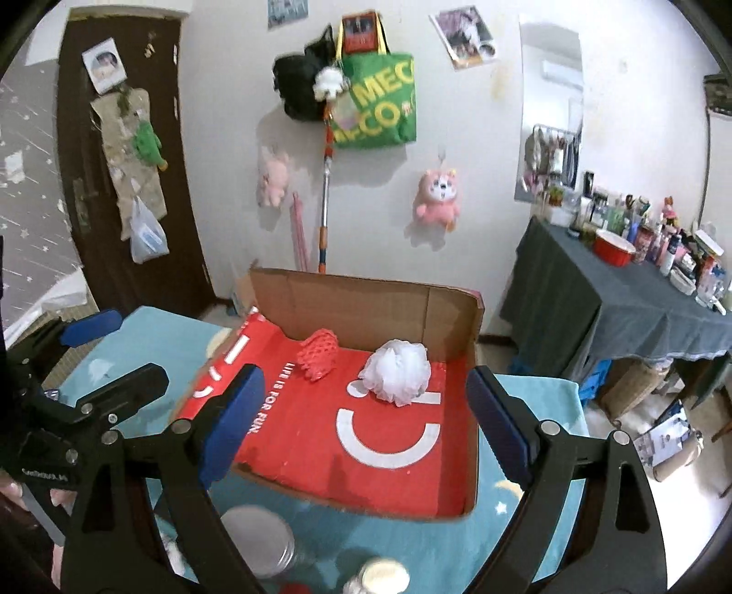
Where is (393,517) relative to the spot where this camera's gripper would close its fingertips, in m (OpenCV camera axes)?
(0.028, 0.183, 0.079)

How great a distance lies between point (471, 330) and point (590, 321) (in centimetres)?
44.9

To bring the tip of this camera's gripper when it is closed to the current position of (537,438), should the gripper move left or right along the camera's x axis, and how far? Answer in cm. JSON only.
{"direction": "right", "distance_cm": 5.1}

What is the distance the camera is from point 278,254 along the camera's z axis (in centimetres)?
150.7

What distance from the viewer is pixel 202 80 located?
1018mm

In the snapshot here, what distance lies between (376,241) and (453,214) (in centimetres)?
39.0

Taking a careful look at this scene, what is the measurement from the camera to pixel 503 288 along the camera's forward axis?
1277mm

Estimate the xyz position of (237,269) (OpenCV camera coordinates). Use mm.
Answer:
(-793, -137, 1648)

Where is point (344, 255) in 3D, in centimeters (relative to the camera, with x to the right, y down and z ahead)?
(-9.6, -18.1, 140.5)

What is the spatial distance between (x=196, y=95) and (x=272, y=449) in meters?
1.708

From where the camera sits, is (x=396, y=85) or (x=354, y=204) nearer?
(x=396, y=85)

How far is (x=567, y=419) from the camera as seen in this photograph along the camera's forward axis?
31.0 centimetres

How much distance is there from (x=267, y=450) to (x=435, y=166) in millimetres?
1136

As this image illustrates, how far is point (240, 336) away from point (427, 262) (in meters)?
1.047

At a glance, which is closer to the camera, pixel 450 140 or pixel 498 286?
pixel 450 140

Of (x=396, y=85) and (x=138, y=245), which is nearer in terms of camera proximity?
(x=396, y=85)

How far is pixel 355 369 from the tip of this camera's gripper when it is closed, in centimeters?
31.0

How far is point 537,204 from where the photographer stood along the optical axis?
3.340 ft

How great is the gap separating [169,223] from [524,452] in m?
1.750

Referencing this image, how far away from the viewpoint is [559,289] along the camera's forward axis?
2.435ft

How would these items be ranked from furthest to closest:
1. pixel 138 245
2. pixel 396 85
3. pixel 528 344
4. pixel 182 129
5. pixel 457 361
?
1. pixel 182 129
2. pixel 138 245
3. pixel 528 344
4. pixel 396 85
5. pixel 457 361

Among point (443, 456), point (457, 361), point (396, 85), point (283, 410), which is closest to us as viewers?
point (443, 456)

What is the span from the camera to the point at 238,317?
171.6 cm

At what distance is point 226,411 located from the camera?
78mm

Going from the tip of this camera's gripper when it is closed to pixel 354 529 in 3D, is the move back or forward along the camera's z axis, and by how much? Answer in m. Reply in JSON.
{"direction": "forward", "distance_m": 0.095}

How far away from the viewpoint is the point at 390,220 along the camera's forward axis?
1248mm

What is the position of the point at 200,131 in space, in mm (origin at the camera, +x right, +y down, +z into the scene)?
(-907, -891, 1194)
